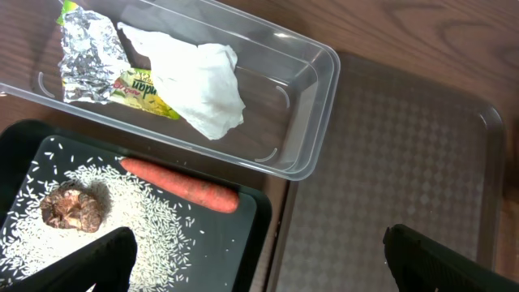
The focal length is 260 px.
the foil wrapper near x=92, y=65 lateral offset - left 18.2 cm
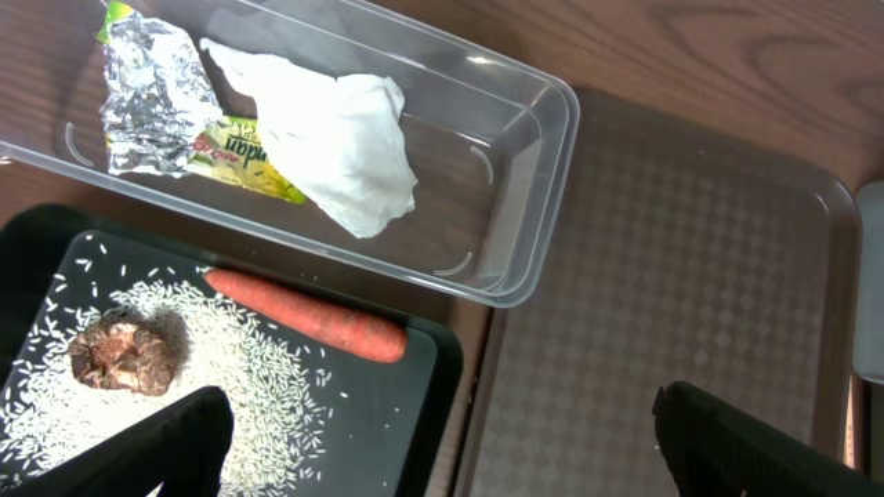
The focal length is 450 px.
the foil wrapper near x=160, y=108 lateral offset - left 18.0 cm
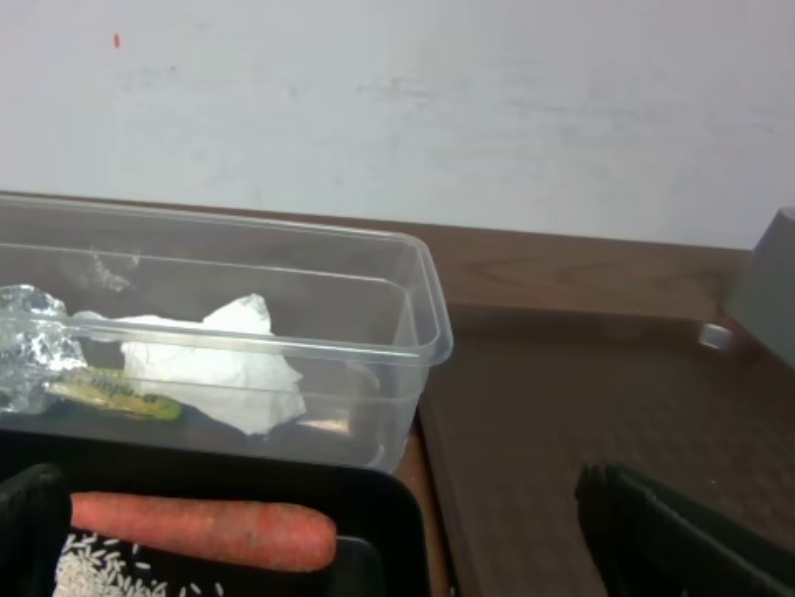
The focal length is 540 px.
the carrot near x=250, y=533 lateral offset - left 3.4 cm
